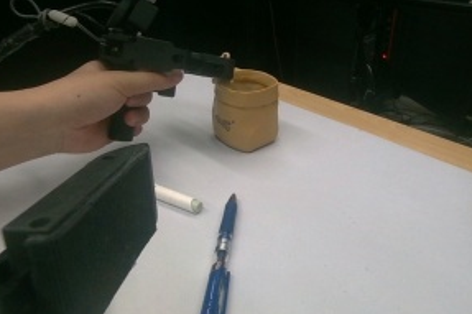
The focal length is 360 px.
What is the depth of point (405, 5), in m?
1.08
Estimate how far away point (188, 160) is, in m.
0.41
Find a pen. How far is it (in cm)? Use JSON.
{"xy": [212, 309], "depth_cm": 23.2}
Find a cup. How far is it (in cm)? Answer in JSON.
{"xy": [245, 104], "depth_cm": 39.5}
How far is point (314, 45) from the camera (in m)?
1.50
